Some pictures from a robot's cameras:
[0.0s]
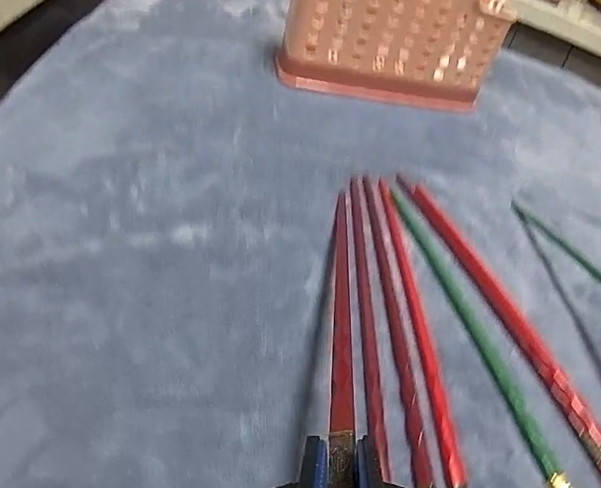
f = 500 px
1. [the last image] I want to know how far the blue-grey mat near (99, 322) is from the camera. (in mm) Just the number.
217
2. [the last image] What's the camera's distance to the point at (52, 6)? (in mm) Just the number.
491
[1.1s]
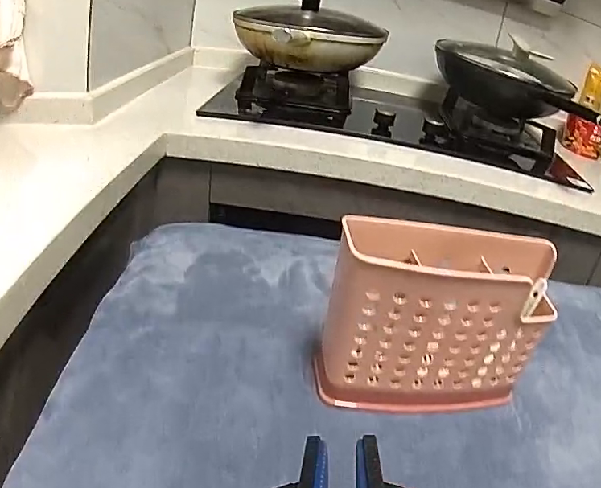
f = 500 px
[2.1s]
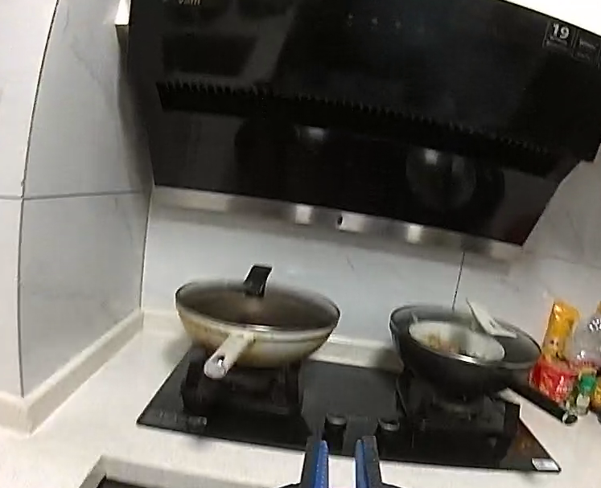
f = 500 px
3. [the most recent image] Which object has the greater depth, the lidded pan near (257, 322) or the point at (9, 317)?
lidded pan near (257, 322)
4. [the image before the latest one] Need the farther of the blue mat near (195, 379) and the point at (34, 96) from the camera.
point at (34, 96)
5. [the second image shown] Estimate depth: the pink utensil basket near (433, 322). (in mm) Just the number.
348
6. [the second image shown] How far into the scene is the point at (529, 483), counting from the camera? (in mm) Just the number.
338
